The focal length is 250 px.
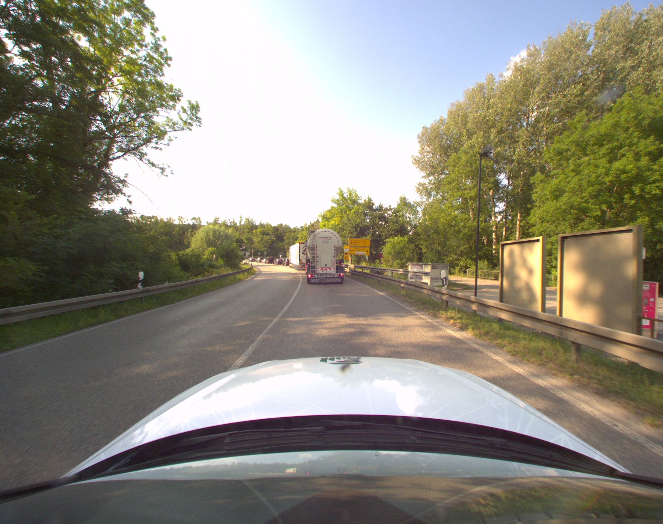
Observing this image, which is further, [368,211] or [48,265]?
[368,211]

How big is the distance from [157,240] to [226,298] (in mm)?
15993

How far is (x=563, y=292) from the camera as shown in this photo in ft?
16.0

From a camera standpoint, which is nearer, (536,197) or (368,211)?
(536,197)

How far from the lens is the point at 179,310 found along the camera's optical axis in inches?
338

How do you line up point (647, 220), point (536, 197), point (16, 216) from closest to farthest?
point (16, 216) < point (647, 220) < point (536, 197)

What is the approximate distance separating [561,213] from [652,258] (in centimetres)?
846

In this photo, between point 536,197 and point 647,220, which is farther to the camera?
point 536,197

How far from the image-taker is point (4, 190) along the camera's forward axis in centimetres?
762

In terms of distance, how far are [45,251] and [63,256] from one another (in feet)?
1.26

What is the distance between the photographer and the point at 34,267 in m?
6.08

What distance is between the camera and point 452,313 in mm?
6920

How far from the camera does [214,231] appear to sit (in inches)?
2344

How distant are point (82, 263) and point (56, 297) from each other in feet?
9.66

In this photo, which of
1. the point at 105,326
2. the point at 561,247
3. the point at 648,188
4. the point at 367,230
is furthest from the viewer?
the point at 367,230

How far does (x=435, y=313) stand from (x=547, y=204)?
2050cm

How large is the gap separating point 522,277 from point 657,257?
2581 centimetres

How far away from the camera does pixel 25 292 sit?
7504 mm

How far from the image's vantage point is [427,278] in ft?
64.1

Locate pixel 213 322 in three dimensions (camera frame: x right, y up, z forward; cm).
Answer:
(-311, -157, 678)

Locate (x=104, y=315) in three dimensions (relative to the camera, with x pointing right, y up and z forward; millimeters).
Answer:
(-6307, -1456, 7204)

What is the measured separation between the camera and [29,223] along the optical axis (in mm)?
7795

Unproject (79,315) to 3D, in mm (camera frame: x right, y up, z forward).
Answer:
(-6825, -1422, 7051)
